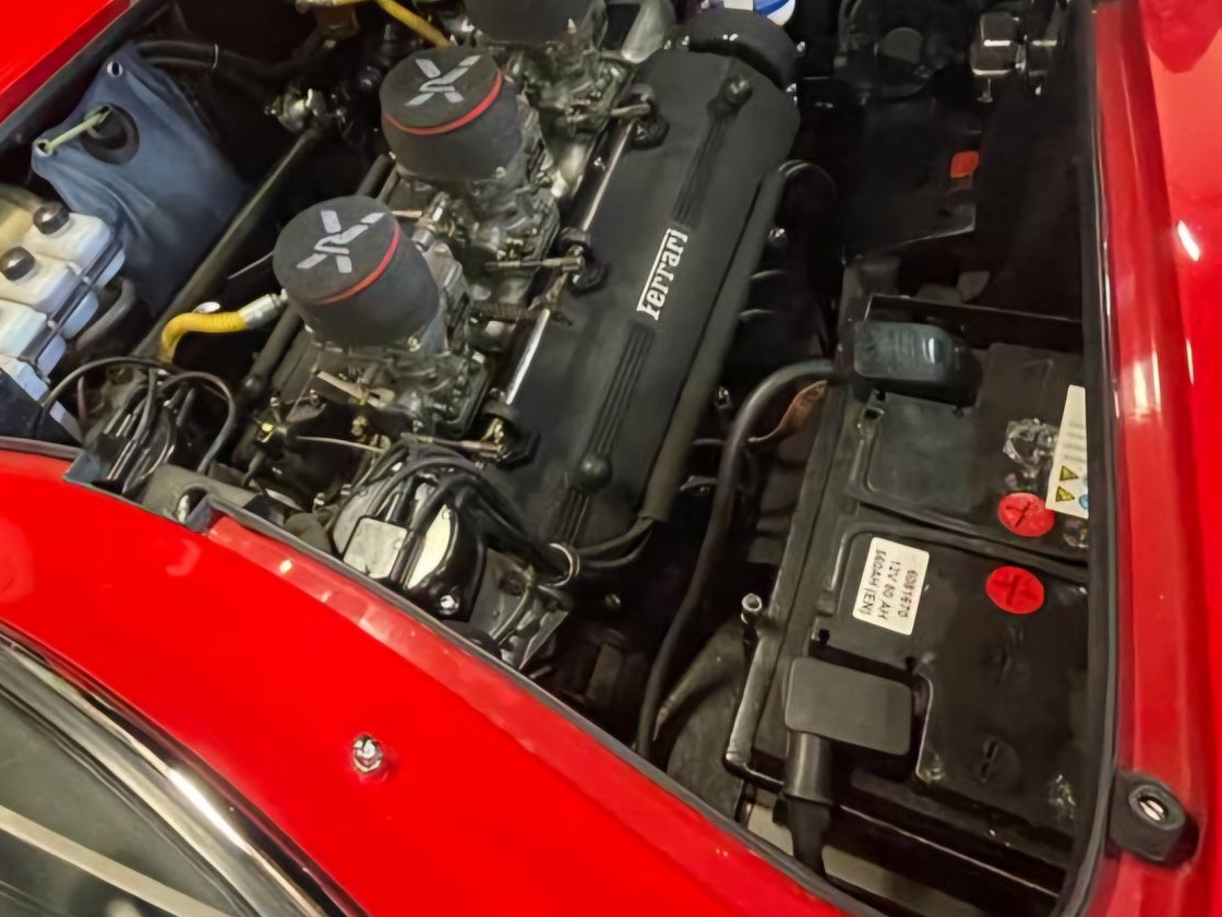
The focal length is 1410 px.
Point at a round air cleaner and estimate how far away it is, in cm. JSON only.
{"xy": [356, 274], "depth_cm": 83.9}
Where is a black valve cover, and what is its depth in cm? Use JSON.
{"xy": [646, 294], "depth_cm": 98.4}
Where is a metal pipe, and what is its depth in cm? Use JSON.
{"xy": [558, 286], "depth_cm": 97.5}
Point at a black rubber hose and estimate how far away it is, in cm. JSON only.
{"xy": [716, 532], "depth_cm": 91.8}
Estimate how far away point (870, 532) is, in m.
0.798
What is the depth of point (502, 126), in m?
0.910
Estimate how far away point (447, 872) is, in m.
0.669
